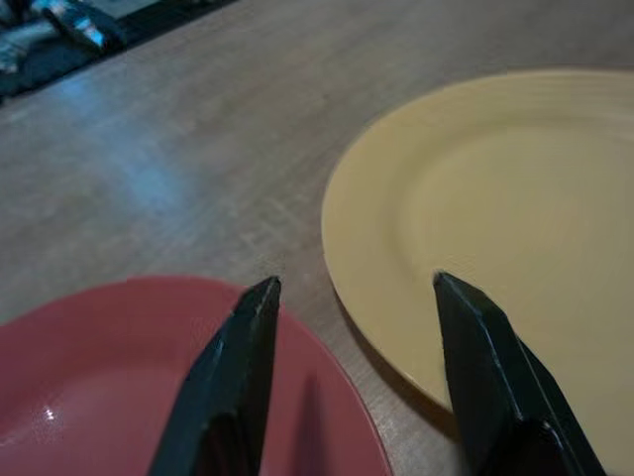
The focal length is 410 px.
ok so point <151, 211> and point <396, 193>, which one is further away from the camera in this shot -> Point <151, 211> is farther.
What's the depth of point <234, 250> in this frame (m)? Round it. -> I'd estimate 0.21 meters.
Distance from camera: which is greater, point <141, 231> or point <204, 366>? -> Point <141, 231>, by depth.
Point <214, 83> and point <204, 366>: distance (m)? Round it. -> About 0.30 meters, straight-line.
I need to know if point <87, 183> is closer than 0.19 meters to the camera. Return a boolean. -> false
